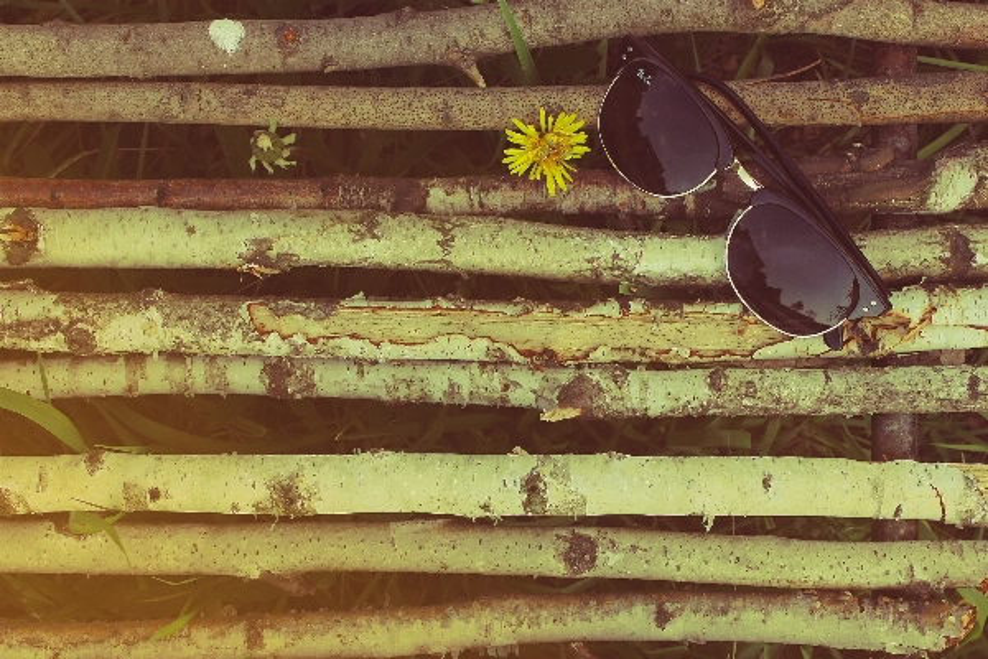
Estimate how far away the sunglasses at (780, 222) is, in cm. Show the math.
Endpoints: (627, 41), (886, 312)
Actual span ≈ 13.9 cm
Apparent span = √((886 - 627)² + (312 - 41)²) = 375 px
Focal length ≈ 1630 px
Depth = focal length · actual span / apparent span = 1630 · 13.9 / 375 = 60.4 cm
